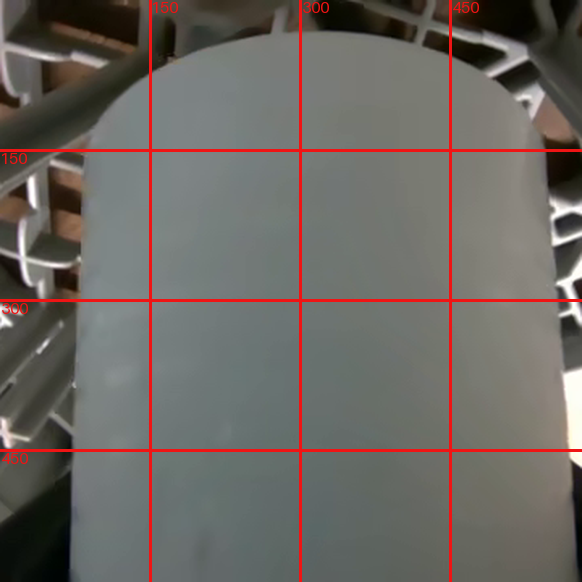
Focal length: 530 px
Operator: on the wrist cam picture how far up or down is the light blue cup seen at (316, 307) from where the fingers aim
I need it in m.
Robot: 0.045 up
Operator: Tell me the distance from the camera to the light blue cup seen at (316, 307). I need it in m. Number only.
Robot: 0.058
